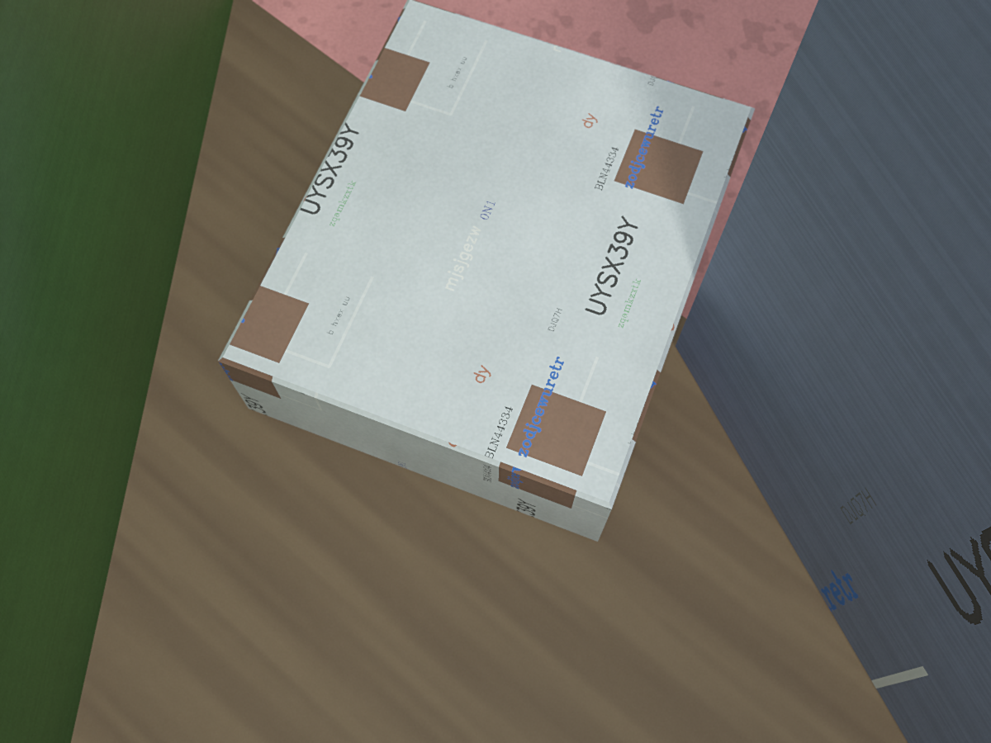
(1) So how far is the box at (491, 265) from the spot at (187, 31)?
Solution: Best guess: 3.4 inches.
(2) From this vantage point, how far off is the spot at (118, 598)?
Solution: It's about 8.0 inches away.
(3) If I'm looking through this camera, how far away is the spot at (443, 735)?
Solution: Looks like 7.6 inches.
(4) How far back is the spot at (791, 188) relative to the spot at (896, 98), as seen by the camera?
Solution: The spot at (791, 188) is 1.2 inches farther back.
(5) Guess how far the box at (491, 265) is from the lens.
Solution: I'd say 7.8 inches.
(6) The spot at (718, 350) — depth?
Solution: About 7.8 inches from the camera.
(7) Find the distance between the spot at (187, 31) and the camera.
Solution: Approximately 8.8 inches.
